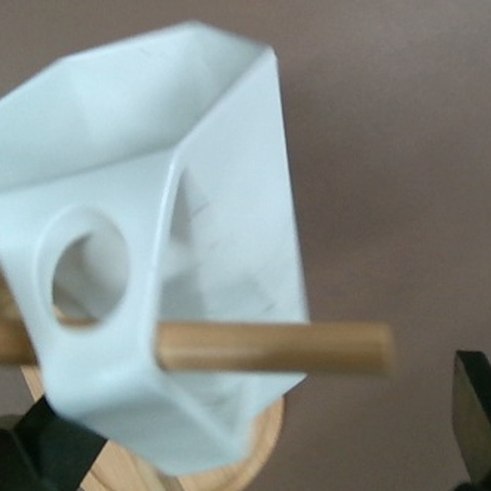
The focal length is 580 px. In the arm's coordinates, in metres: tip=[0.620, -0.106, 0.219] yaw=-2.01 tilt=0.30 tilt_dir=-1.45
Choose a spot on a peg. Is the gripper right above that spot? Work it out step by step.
Peg: pixel (287, 347)
Going straight down, the gripper lands at: (284, 385)
Offset right in the picture ≈ -0.011 m
Offset up in the picture ≈ 0.026 m
Picture right, in the arm's axes = (cos(yaw), sin(yaw)) = (cos(-2.01), sin(-2.01)) = (-0.425, -0.905)
Picture up, in the arm's axes = (-sin(yaw), cos(yaw)) = (0.905, -0.425)
Move = offset right · picture right + offset up · picture up = -0.011 · (-0.425, -0.905) + 0.026 · (0.905, -0.425) = (0.028, -0.001) m
Target = tip + move = (0.620, -0.106) + (0.028, -0.001) = (0.648, -0.107) m
Distance to move = √(0.028² + (-0.001)²) = 0.028 m
Lined up (within 0.02 m)? 0.028 ≥ 0.02, so no
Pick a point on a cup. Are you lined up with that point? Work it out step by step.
Cup: pixel (235, 251)
Going straight down, the gripper lands at: (284, 385)
Offset right in the picture ≈ -0.017 m
Offset up in the picture ≈ 0.041 m
Picture right, in the arm's axes = (cos(yaw), sin(yaw)) = (cos(-2.01), sin(-2.01)) = (-0.425, -0.905)
Picture up, in the arm's axes = (-sin(yaw), cos(yaw)) = (0.905, -0.425)
Move = offset right · picture right + offset up · picture up = -0.017 · (-0.425, -0.905) + 0.041 · (0.905, -0.425) = (0.044, -0.002) m
Target = tip + move = (0.620, -0.106) + (0.044, -0.002) = (0.664, -0.108) m
Distance to move = √(0.044² + (-0.002)²) = 0.044 m
Lined up (within 0.02 m)? 0.044 ≥ 0.02, so no
